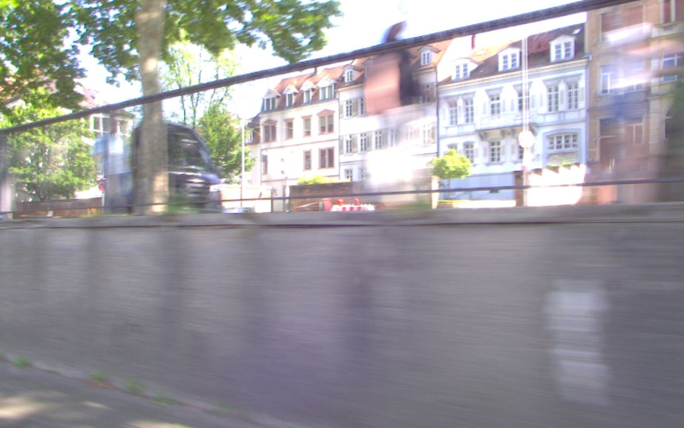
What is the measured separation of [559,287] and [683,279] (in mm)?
515

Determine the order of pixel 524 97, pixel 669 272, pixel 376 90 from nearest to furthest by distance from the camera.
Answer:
pixel 669 272, pixel 524 97, pixel 376 90

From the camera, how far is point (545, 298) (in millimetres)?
2572

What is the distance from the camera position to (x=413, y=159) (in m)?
3.15

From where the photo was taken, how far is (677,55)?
8.18 ft

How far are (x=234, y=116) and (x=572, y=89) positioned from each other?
2345mm

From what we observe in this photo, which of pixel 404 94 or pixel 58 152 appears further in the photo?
pixel 58 152

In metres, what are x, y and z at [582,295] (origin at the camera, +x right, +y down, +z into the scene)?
(1.15, 0.38, 2.47)

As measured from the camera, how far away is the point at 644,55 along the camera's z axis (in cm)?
254

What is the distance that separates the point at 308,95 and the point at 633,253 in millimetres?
2198

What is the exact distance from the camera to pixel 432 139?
10.1 feet

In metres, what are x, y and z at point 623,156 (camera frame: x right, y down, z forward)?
(2.00, -0.39, 3.68)

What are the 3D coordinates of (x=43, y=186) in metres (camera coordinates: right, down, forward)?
(-3.13, -0.28, 5.40)

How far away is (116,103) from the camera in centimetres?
467

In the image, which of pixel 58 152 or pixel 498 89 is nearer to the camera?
pixel 498 89

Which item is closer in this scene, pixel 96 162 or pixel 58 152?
pixel 58 152

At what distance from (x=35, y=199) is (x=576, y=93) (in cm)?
530

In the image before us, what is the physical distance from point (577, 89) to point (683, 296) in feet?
3.53

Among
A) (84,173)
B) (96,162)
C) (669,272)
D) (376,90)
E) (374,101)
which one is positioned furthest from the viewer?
(96,162)

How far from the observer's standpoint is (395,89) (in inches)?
130

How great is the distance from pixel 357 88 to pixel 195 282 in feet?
6.05

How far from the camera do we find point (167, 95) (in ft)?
14.2

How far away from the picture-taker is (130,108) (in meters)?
4.65
